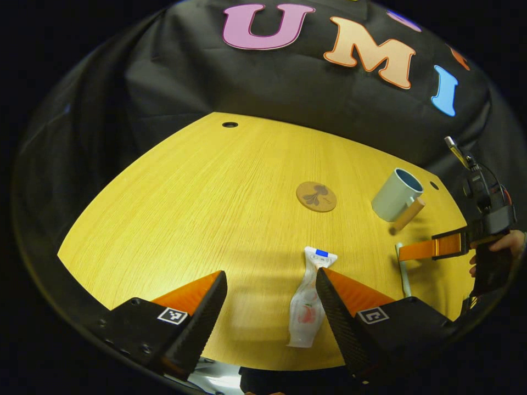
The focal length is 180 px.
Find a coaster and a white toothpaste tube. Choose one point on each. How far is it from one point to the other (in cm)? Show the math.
Coaster: at (315, 195), depth ≈ 33.3 cm
White toothpaste tube: at (306, 303), depth ≈ 17.4 cm
Difference across the image ≈ 15.8 cm
Depth difference = 33.3 − 17.4 = 15.9 cm
Distance = √(difference across the image² + depth difference²) = √(15.8² + 15.9²) = 22.4 cm
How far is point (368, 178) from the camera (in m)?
0.419
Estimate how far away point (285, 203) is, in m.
0.309
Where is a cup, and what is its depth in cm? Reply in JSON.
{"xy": [403, 188], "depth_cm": 25.0}
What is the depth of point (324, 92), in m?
0.472
